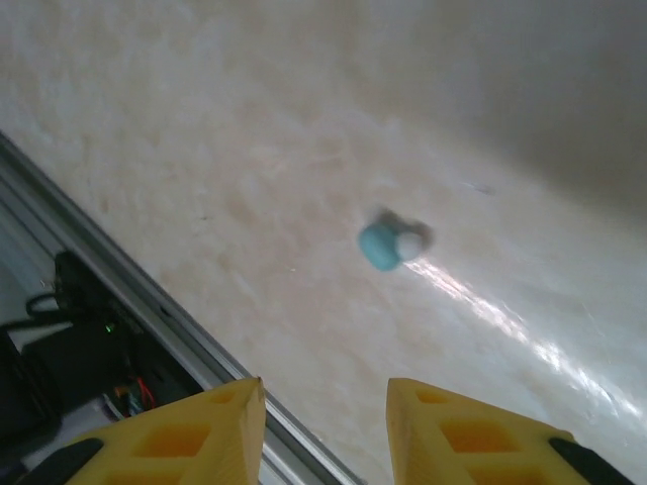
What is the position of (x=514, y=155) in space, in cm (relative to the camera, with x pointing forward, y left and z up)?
(13.7, -6.6, 3.2)

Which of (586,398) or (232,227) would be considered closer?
(586,398)

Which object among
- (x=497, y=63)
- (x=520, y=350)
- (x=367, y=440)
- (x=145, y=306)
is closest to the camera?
(x=497, y=63)

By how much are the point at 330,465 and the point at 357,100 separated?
20.4 cm

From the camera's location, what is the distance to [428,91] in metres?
0.148

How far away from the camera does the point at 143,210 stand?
0.274 m

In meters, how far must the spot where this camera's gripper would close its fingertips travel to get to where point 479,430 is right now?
0.036

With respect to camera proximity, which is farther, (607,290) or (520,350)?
(520,350)

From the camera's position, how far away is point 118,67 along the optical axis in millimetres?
247

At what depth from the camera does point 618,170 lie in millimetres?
122

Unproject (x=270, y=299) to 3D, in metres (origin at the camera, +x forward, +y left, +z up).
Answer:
(0.227, 0.030, -0.030)

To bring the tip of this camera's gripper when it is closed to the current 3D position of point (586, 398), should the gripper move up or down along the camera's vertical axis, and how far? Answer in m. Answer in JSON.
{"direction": "down", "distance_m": 0.021}

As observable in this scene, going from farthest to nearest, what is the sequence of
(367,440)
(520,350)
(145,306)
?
(145,306) > (367,440) > (520,350)

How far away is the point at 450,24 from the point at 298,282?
5.28 inches

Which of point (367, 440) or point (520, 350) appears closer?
point (520, 350)

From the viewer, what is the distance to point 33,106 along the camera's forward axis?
1.060ft

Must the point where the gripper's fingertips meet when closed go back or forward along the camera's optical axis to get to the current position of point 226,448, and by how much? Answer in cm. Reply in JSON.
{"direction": "back", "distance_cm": 3.1}

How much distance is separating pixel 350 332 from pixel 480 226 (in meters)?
0.085

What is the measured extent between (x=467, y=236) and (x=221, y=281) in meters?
0.153

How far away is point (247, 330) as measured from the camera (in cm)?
24.6

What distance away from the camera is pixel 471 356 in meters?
0.167

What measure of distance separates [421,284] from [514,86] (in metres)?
0.083

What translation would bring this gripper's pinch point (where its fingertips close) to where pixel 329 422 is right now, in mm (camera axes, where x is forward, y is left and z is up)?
(134, -2, -66)

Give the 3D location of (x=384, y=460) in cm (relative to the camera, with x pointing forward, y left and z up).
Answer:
(21.1, -3.3, -11.4)

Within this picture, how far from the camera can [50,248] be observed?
38.2 centimetres

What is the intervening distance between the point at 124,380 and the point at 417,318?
0.261m

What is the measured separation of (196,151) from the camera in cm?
22.7
